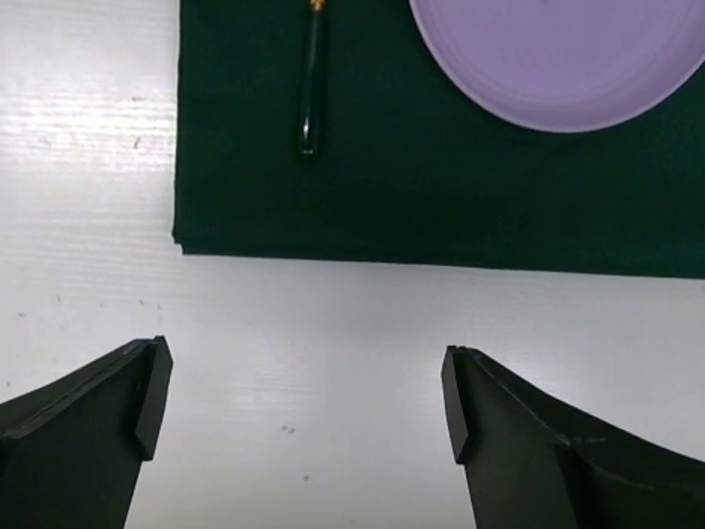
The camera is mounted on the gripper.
Estimate the camera's range to point <113, 301>.
a: 63.8cm
b: 37.1cm
b
How far away does point <259, 134> sit from the point where this was shot?
a: 7.9cm
b: 3.7cm
c: 35.4cm
d: 16.7cm
c
Camera distance of point <281, 128>?
a: 64.6cm
b: 19.5cm
c: 10.7cm
d: 35.5cm
d
Work out how far point <113, 301> is from point <259, 134>.
a: 19.9cm
b: 14.1cm
c: 10.0cm
b
Is point <611, 340> further back in the scene than point <399, 72>?
a: Yes
b: No
a
What's the z-distance of point <136, 137> from the camera?
a: 59.2cm
b: 12.5cm
c: 35.3cm
d: 21.0cm
c
